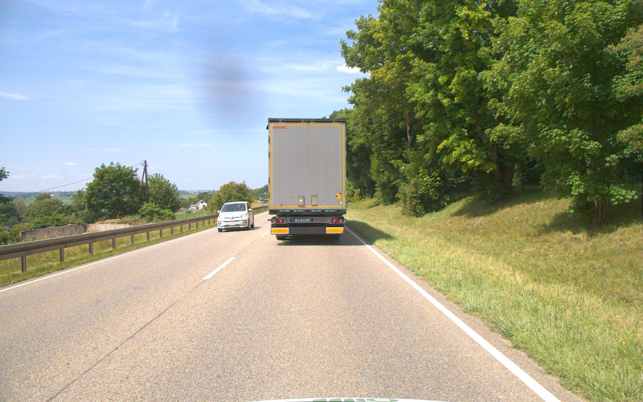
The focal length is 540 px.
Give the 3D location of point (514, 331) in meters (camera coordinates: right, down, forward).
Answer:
(2.07, 1.40, 5.97)

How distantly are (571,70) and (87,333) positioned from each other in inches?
597

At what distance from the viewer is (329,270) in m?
11.7

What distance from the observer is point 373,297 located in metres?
8.50

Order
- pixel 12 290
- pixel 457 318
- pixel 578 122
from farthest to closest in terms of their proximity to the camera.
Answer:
pixel 578 122 > pixel 12 290 > pixel 457 318

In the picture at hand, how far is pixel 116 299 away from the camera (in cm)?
853

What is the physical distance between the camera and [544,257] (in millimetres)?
14141

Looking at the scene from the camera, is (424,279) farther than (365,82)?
No

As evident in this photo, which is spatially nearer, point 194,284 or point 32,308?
point 32,308

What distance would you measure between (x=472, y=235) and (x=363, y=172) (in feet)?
186

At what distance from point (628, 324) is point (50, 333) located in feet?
23.4

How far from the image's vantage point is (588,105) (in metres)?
15.9

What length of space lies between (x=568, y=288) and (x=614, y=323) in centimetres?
346

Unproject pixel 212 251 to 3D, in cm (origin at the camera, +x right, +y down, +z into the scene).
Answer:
(-348, 156, 1646)

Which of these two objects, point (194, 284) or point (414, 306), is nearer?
point (414, 306)

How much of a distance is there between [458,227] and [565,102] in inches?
361

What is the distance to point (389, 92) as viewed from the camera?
132 feet

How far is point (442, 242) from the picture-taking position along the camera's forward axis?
18.6m

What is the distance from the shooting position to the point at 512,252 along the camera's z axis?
15.7m

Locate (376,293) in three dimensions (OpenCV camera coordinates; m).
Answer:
(0.81, 1.47, 8.74)

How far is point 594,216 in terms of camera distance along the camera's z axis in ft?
55.7

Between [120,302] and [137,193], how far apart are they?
222ft

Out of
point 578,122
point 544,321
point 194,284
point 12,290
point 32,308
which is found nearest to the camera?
point 544,321
